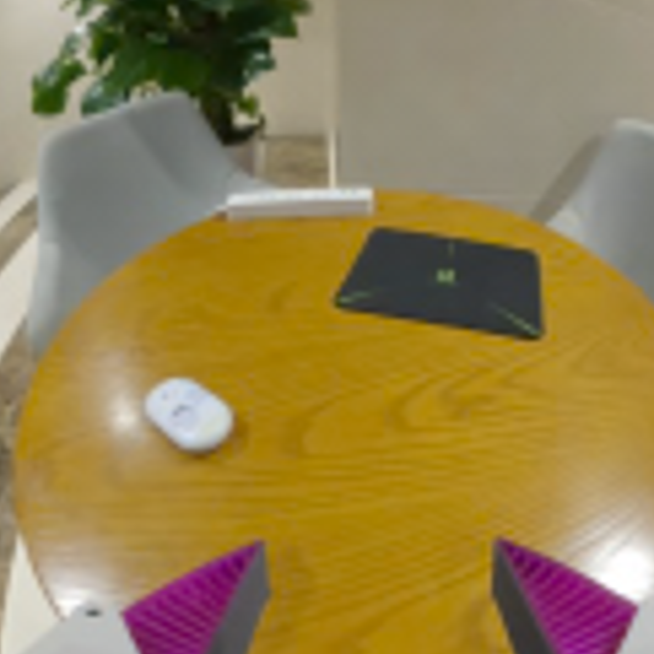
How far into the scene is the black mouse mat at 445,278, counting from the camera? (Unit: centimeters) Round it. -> 59 cm.
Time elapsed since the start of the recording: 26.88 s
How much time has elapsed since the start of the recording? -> 26.88 s
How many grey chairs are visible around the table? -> Two grey chairs are visible.
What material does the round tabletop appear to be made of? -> The tabletop appears to be made of wood.
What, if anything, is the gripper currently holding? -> The gripper is not holding anything.
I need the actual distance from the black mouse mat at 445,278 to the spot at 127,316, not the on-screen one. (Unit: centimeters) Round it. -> 42 cm.
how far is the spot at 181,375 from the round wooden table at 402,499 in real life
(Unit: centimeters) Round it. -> 27 cm.
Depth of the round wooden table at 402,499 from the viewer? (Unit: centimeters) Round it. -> 36 cm.
